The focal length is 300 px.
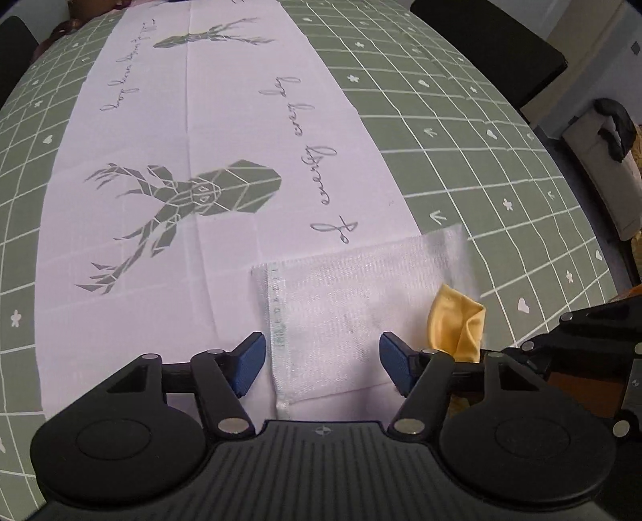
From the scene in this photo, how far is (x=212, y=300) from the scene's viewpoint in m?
0.171

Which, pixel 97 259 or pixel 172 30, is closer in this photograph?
pixel 97 259

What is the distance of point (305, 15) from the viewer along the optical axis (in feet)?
1.155

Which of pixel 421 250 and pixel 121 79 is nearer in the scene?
pixel 421 250

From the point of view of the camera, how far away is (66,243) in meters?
0.162

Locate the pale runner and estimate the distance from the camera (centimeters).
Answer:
[225, 132], 22.2 centimeters

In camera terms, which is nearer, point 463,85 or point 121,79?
point 121,79

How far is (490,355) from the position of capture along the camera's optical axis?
0.302 feet

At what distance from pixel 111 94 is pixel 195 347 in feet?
0.947

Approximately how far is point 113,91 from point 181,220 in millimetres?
213

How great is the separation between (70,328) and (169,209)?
0.361ft

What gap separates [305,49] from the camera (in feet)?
0.978

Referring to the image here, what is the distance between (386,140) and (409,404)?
0.239 metres

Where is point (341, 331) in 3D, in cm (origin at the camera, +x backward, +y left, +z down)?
(-17.8, -1.1, 3.8)

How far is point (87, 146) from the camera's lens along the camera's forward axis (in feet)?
0.638

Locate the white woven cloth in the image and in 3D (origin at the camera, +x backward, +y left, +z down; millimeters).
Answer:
(341, 316), at (-182, -12, 30)

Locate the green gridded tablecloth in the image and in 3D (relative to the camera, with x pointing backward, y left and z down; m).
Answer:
[501, 168], at (-0.275, -0.196, -0.108)

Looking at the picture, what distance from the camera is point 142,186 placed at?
0.190 meters

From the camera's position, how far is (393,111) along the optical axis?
0.896ft

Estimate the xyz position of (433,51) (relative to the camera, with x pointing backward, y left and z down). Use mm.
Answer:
(-370, -181, -352)
